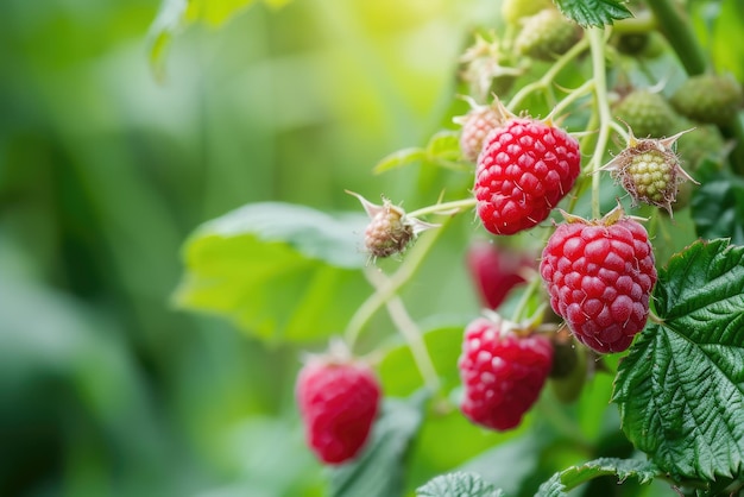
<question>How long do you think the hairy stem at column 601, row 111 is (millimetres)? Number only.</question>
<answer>36</answer>
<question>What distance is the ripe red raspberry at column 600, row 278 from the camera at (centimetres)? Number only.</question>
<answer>27</answer>
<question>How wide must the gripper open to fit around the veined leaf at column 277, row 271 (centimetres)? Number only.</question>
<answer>4</answer>
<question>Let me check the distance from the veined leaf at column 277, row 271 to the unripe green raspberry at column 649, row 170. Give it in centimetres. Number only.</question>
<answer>19</answer>
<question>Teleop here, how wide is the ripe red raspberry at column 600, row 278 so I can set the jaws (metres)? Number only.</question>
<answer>0.02</answer>
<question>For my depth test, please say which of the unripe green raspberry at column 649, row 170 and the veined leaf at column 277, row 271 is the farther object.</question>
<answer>veined leaf</answer>
